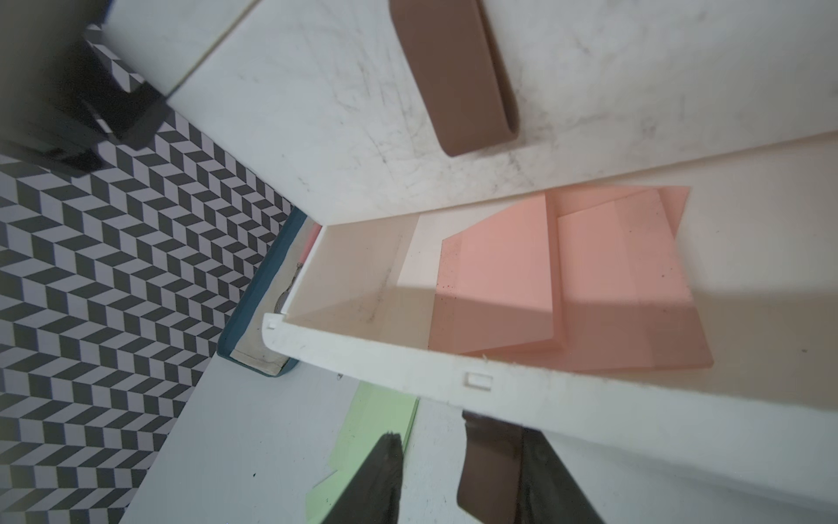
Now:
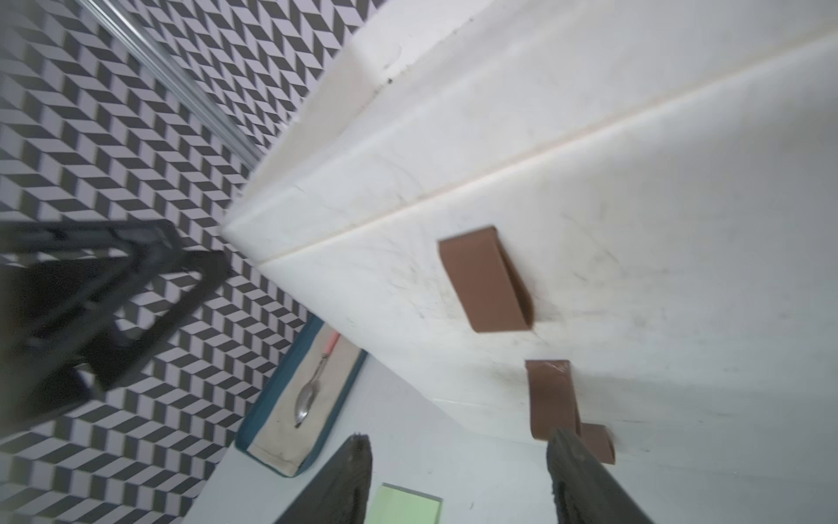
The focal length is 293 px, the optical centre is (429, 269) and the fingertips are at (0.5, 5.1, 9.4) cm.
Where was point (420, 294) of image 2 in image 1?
[377, 117]
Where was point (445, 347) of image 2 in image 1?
[417, 207]
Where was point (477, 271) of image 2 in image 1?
[450, 54]
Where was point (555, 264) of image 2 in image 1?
[548, 26]
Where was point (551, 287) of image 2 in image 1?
[541, 75]
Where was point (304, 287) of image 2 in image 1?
[236, 131]
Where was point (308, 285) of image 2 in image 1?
[239, 125]
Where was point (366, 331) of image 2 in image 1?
[323, 196]
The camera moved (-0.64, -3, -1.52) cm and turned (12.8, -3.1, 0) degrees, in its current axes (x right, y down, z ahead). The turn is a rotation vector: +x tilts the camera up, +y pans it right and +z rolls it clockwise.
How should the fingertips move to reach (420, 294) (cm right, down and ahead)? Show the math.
Same point in image 1: (377, 117)
Lens distortion: small, but non-square pixels can throw off triangulation
Depth by eye ≈ 11.5 cm
Right of the camera = (x − centre x) × depth / focal length = (420 − 429) × 11.5 / 293 = -0.4 cm
Down from the camera = (y − centre y) × depth / focal length = (294 − 269) × 11.5 / 293 = 1.0 cm
From the fingertips = (right, down, depth) − fingertips = (-0.4, 1.0, 11.5) − (0.5, 5.1, 9.4) = (-0.9, -4.1, 2.1) cm
Between the fingers? no
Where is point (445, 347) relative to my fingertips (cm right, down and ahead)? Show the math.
Same point in image 1: (417, 207)
Lens distortion: small, but non-square pixels can throw off triangulation
Depth by eye ≈ 14.3 cm
Right of the camera ≈ 0.8 cm
Down from the camera ≈ 3.5 cm
From the fingertips = (right, down, depth) − fingertips = (0.8, 3.5, 14.3) − (0.5, 5.1, 9.4) = (0.3, -1.6, 4.9) cm
Between the fingers? no
